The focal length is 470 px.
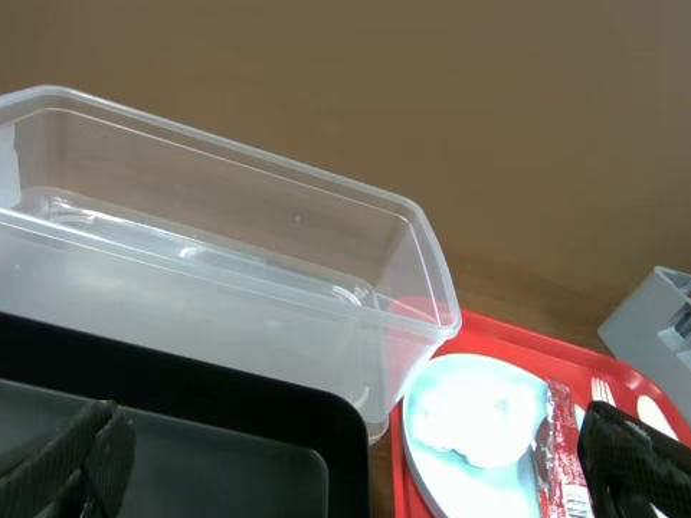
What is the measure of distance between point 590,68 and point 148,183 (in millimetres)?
499

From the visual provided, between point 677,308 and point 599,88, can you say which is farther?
point 599,88

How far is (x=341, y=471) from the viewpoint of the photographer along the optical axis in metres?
0.269

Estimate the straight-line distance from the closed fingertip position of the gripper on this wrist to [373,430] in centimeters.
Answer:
21.3

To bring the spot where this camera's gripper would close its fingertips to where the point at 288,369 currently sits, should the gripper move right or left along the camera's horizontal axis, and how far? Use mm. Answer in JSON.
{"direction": "left", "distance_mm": 34}

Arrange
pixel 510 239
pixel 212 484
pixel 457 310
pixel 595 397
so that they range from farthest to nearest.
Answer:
pixel 510 239, pixel 595 397, pixel 457 310, pixel 212 484

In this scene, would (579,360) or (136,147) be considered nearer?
(136,147)

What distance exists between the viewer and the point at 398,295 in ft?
1.200

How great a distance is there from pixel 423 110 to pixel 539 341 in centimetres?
29.6

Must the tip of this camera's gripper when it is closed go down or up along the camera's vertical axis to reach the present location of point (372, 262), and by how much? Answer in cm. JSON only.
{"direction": "up", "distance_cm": 3.1}

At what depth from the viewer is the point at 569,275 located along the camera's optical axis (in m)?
0.675

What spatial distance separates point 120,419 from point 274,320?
160 mm

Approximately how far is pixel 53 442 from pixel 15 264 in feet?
0.679

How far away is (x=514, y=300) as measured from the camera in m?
0.562

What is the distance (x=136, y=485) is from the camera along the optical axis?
0.772ft

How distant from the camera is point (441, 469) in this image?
300 mm

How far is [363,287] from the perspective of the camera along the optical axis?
0.440m

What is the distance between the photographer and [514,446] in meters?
0.328

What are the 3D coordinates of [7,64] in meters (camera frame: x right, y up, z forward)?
(-0.379, 0.219, 0.529)

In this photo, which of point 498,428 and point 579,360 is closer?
point 498,428

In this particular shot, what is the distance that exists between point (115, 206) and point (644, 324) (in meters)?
0.543

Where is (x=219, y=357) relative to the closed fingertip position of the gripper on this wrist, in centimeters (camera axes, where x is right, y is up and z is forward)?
(-7.4, -2.3, 17.5)

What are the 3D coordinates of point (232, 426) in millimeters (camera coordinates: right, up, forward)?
(-67, -100, 280)

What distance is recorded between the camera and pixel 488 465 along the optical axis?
12.37 inches

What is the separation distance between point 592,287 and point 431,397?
45.0cm

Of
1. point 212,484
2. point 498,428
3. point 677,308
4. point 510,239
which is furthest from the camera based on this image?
point 510,239

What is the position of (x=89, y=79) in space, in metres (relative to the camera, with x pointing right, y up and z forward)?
(-0.293, 0.206, 0.539)
